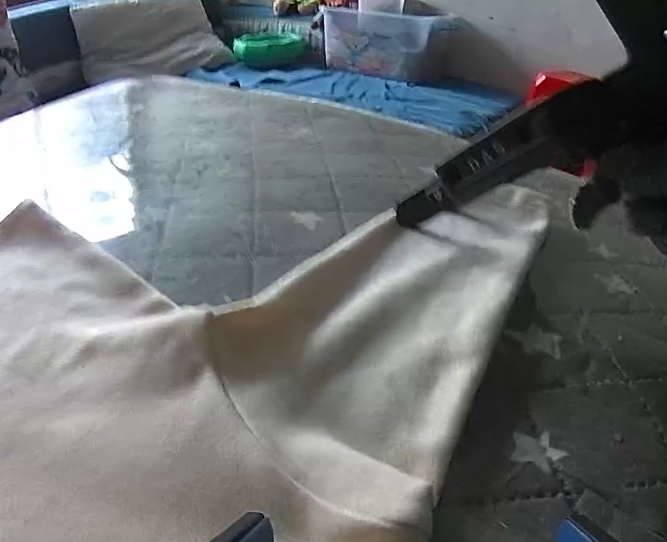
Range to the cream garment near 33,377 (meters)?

0.209 m

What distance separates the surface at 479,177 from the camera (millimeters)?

252 mm

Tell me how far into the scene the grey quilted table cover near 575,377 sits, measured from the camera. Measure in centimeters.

22.8 cm

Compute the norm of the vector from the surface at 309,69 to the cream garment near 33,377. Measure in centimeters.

194.4 cm

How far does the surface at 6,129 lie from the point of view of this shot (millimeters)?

533 mm

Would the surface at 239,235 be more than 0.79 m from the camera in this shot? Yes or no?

no

